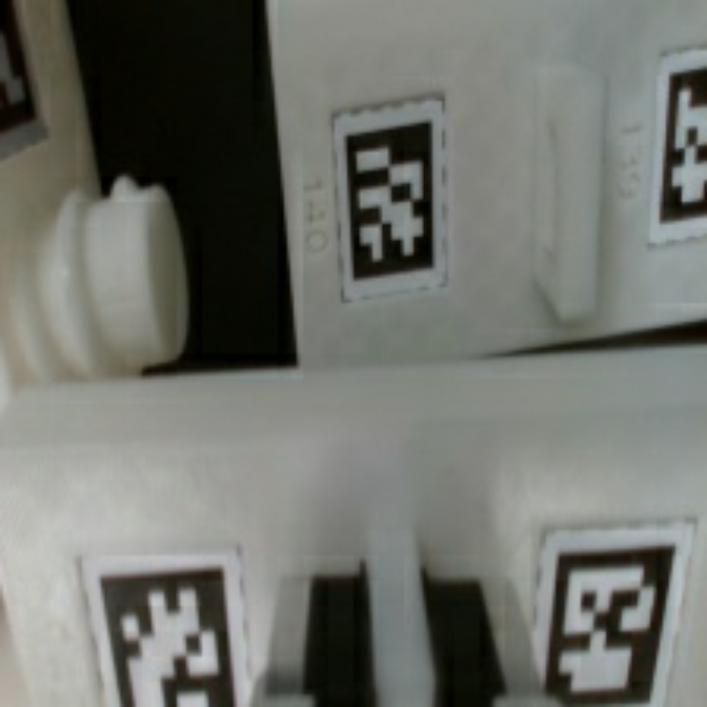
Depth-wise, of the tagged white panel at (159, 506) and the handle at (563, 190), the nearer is the tagged white panel.
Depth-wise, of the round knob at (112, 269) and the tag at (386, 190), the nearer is the round knob.
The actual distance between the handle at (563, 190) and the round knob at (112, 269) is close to 9 cm.
